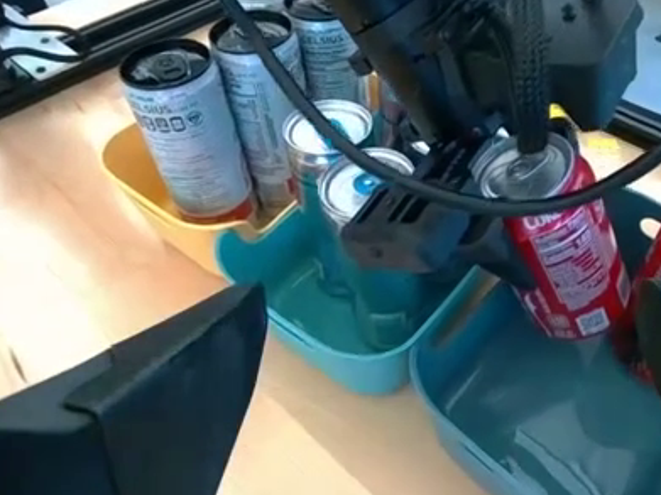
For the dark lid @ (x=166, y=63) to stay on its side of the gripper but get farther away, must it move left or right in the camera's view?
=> left
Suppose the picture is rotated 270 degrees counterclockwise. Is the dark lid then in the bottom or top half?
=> top
